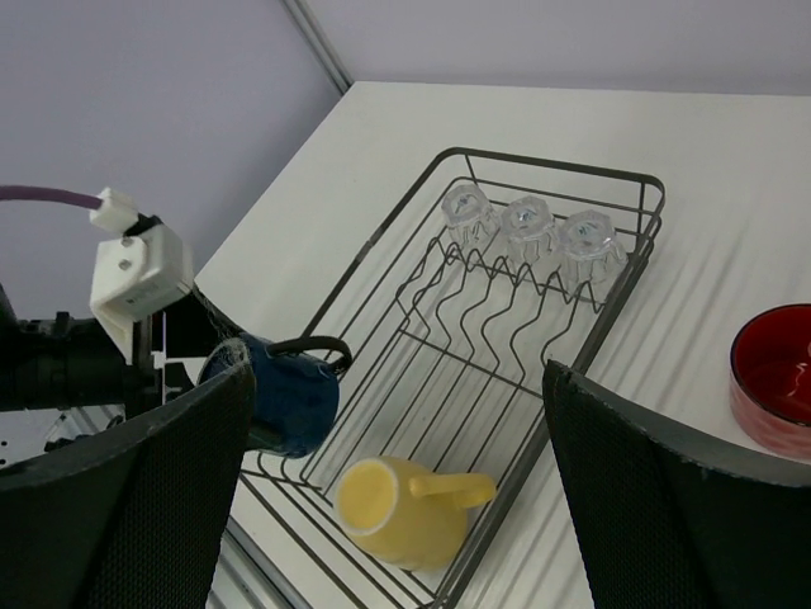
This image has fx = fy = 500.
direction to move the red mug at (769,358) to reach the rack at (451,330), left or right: left
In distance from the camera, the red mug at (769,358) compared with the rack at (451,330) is closer.
